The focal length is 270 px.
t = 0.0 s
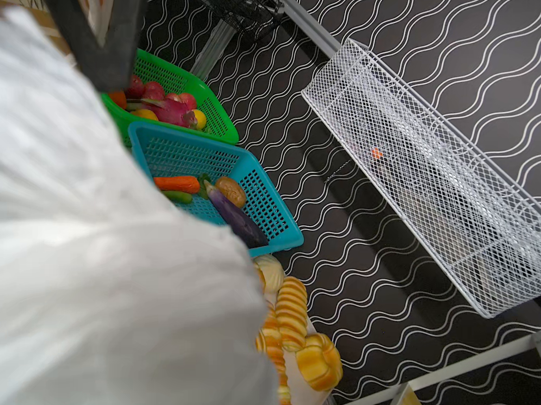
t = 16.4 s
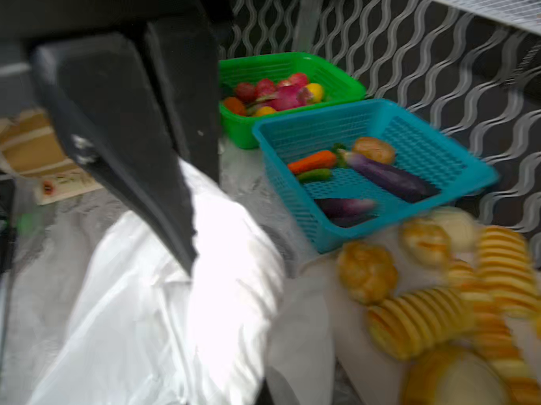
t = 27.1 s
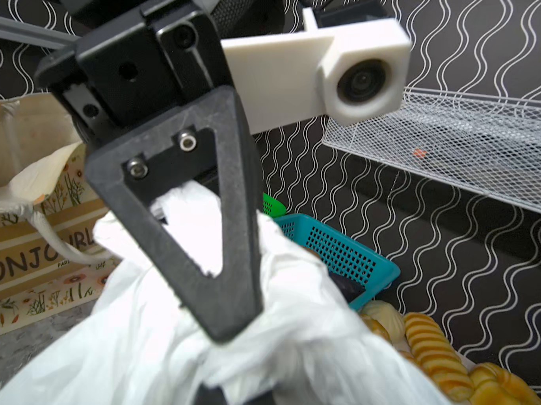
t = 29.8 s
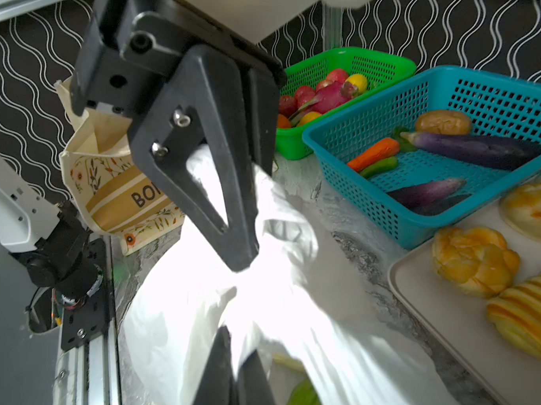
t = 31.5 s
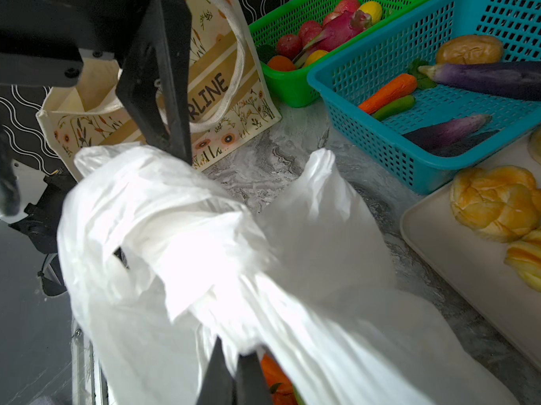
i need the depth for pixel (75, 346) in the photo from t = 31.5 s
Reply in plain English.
Roughly 14.0 inches.
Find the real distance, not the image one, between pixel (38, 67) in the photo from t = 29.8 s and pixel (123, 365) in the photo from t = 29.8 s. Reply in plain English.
About 21.3 inches apart.
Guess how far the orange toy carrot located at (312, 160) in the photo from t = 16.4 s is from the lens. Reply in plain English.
Roughly 22.1 inches.
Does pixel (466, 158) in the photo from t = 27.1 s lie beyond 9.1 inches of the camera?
yes
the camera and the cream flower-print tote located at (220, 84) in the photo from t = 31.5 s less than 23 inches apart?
yes
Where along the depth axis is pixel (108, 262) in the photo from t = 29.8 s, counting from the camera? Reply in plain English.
It's 18.7 inches away.
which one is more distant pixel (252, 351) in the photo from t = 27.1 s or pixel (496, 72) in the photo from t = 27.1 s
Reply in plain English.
Looks like pixel (496, 72) in the photo from t = 27.1 s.
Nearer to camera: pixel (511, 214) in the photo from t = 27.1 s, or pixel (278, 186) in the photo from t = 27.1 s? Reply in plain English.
It looks like pixel (511, 214) in the photo from t = 27.1 s is nearer.
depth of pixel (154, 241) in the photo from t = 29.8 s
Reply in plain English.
It's about 19.6 inches away.
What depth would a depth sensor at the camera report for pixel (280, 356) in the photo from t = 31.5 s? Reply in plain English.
2.9 inches or so.
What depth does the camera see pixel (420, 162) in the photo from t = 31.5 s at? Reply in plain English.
About 12.2 inches.
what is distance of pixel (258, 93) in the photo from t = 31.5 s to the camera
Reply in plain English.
The depth is 19.9 inches.
